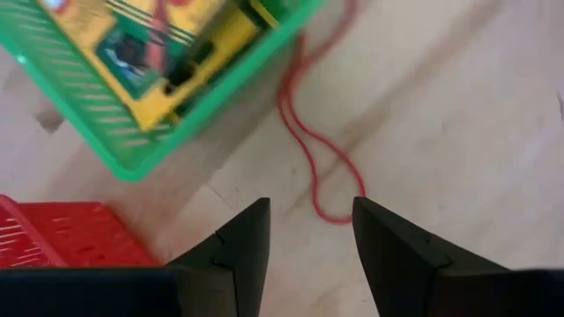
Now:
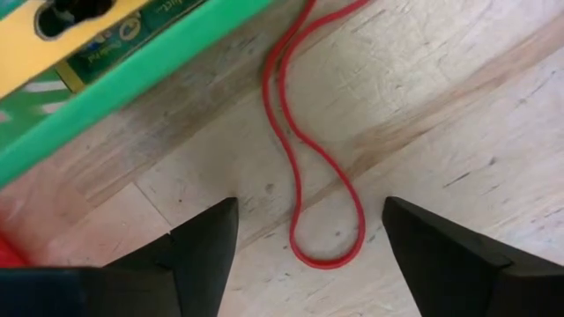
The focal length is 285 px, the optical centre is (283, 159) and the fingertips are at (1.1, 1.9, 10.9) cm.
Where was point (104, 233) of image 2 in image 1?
[189, 224]
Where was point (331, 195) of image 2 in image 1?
[336, 170]
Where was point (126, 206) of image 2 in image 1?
[202, 201]
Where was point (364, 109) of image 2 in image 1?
[346, 108]
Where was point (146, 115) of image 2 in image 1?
[211, 138]
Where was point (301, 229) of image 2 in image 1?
[320, 198]
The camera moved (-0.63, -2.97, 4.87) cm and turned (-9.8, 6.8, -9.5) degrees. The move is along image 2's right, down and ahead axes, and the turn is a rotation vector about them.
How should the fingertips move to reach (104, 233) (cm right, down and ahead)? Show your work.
Match in image 1: (189, 224)
Lens distortion: small
Corrected for the turn = (189, 224) rotated by (9.8, -6.8, 9.5) degrees = (146, 157)
Disparity in y = 157 - 233 = -76 px
Pixels from centre = 157 - 159 = -2 px
Depth = (focal length * move down - pixels from centre * move ahead) / disparity = (285 * (-2.97) - (-2) * 4.87) / (-76) = (-846.45 - (-9.74)) / (-76) = -836.71 / (-76) = 11.0 cm
Right of the camera = (x - centre x) * depth / focal length = (104 - 283) * 11.0 / 285 = -6.9 cm
Down from the camera = (y - centre y) * depth / focal length = (233 - 159) * 11.0 / 285 = 2.9 cm
Offset = (right, down, depth) - fingertips = (-6.9, 2.9, 11.0) - (1.1, 1.9, 10.9) = (-8.0, 1.0, 0.1) cm
Is that point where the fingertips would close? no
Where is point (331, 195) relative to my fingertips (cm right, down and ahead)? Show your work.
Match in image 1: (336, 170)
Lens distortion: small
Corrected for the turn = (336, 170) rotated by (9.8, -6.8, 9.5) degrees = (303, 127)
Disparity in y = 127 - 195 = -68 px
Pixels from centre = 127 - 159 = -32 px
Depth = (focal length * move down - pixels from centre * move ahead) / disparity = (285 * (-2.97) - (-32) * 4.87) / (-68) = (-846.45 - (-155.84)) / (-68) = -690.61 / (-68) = 10.2 cm
Right of the camera = (x - centre x) * depth / focal length = (331 - 283) * 10.2 / 285 = 1.7 cm
Down from the camera = (y - centre y) * depth / focal length = (195 - 159) * 10.2 / 285 = 1.3 cm
Offset = (right, down, depth) - fingertips = (1.7, 1.3, 10.2) - (1.1, 1.9, 10.9) = (0.6, -0.6, -0.7) cm
Is that point where the fingertips would close? yes
